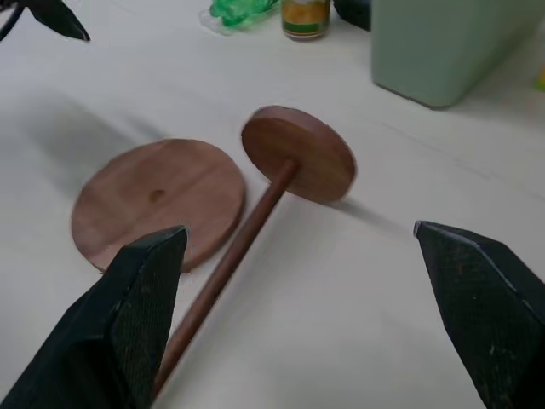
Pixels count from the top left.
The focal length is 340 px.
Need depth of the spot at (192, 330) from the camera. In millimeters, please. about 184mm
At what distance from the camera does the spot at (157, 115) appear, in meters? about 0.362m
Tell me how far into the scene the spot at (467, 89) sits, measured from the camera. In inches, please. about 14.0in
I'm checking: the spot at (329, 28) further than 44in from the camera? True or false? false
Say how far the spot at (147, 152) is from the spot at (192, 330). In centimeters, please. about 18.8cm
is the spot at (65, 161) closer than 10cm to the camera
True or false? false
